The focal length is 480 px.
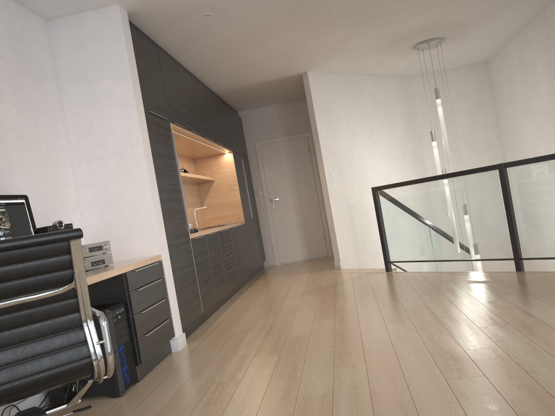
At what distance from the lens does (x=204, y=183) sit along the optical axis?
23.2 ft

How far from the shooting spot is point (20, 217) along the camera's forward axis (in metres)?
2.81

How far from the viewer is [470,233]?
4.74 metres

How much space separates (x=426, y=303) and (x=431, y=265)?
7.93ft

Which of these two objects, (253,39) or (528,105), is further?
(528,105)

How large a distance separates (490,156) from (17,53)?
683cm

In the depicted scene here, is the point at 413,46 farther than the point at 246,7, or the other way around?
the point at 413,46

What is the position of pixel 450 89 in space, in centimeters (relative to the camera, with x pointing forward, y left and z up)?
(778, -280, 193)

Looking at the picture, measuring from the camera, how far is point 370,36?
546 centimetres

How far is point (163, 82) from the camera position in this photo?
14.6 feet

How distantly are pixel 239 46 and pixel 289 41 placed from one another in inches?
21.3

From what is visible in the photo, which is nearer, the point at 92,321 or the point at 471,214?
the point at 92,321

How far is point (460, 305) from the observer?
11.7ft

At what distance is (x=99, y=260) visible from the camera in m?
3.28

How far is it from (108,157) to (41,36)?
3.39ft

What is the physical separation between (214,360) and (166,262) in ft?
2.93

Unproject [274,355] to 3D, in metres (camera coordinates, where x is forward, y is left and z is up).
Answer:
(3.15, 0.02, -0.96)

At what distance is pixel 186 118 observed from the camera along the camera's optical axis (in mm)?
4983

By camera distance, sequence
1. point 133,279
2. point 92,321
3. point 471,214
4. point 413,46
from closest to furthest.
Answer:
point 92,321 < point 133,279 < point 471,214 < point 413,46

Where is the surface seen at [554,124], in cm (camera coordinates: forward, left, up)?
(580, -334, 101)

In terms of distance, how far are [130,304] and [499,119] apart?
21.8ft

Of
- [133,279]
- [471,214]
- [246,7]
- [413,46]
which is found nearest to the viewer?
[133,279]

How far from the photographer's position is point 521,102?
263 inches
